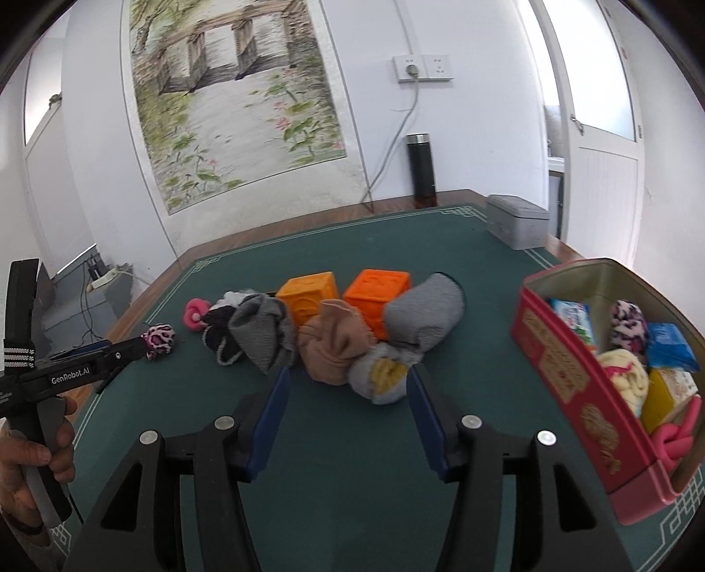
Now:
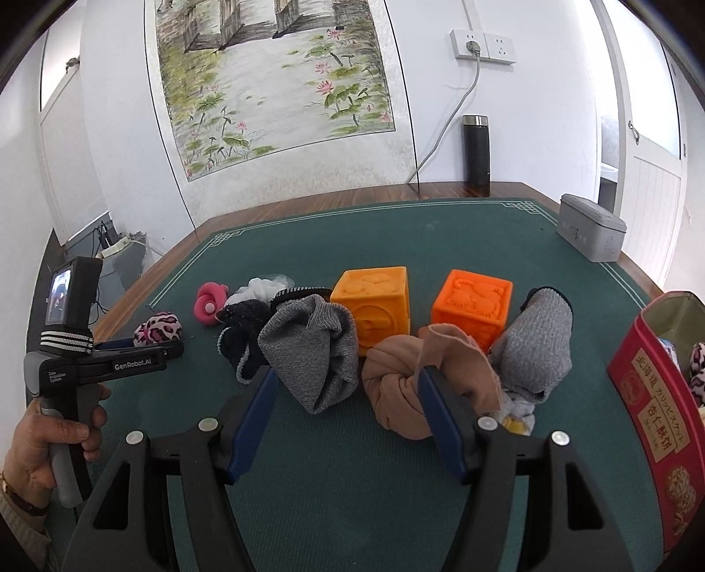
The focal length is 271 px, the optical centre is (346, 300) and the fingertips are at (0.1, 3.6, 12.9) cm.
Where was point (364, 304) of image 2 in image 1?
[298, 298]
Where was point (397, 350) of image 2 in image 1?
[314, 323]
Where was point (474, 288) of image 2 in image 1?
[378, 280]
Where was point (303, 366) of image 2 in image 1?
[257, 340]
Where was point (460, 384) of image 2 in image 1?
[342, 334]
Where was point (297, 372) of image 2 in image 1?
[254, 344]
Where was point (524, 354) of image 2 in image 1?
[396, 315]
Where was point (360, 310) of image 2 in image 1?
[296, 303]
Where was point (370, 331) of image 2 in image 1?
[305, 317]
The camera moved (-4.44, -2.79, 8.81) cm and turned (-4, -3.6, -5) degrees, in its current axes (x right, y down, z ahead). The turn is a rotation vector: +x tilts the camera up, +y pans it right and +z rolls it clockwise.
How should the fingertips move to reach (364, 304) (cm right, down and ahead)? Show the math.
Same point in image 1: (298, 298)
Lens distortion: small
Corrected for the turn = (298, 298) rotated by (4, 3.6, 5) degrees = (316, 276)
Shift in x = 316 − 364 = -48 px
Pixels from centre = 316 − 346 = -30 px
Depth = (focal length × move right − pixels from centre × move ahead) ÷ shift = (271 × (-4.44) − (-30) × 8.81) ÷ (-48) = (-1203.24 − (-264.3)) ÷ (-48) = -938.94 ÷ (-48) = 19.6 cm
Right of the camera = (x − centre x) × depth ÷ focal length = (364 − 346) × 19.6 ÷ 271 = 1.3 cm
Down from the camera = (y − centre y) × depth ÷ focal length = (304 − 300) × 19.6 ÷ 271 = 0.3 cm
Offset = (right, down, depth) − fingertips = (1.3, 0.3, 19.6) − (0.1, 3.6, 12.9) = (1.2, -3.3, 6.7) cm
Between the fingers? no
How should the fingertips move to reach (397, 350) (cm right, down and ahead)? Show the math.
Same point in image 1: (314, 323)
Lens distortion: small
Corrected for the turn = (314, 323) rotated by (4, 3.6, 5) degrees = (330, 302)
Shift in x = 330 − 397 = -67 px
Pixels from centre = 330 − 346 = -16 px
Depth = (focal length × move right − pixels from centre × move ahead) ÷ shift = (271 × (-4.44) − (-16) × 8.81) ÷ (-67) = (-1203.24 − (-140.96)) ÷ (-67) = -1062.28 ÷ (-67) = 15.9 cm
Right of the camera = (x − centre x) × depth ÷ focal length = (397 − 346) × 15.9 ÷ 271 = 3.0 cm
Down from the camera = (y − centre y) × depth ÷ focal length = (350 − 300) × 15.9 ÷ 271 = 2.9 cm
Offset = (right, down, depth) − fingertips = (3.0, 2.9, 15.9) − (0.1, 3.6, 12.9) = (2.9, -0.7, 3.0) cm
Between the fingers? no
